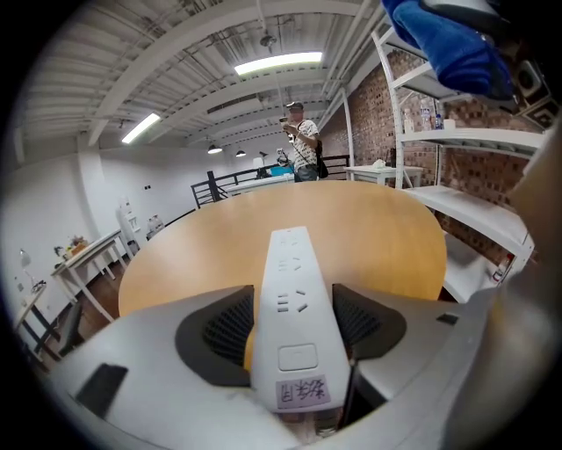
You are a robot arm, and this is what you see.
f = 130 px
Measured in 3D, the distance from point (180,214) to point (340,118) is five hundred eighty centimetres.
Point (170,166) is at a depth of three hundred twenty-three centimetres.
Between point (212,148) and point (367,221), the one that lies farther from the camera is point (212,148).
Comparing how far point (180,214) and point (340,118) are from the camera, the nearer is point (340,118).
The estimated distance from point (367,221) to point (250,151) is five hundred ninety-two centimetres.
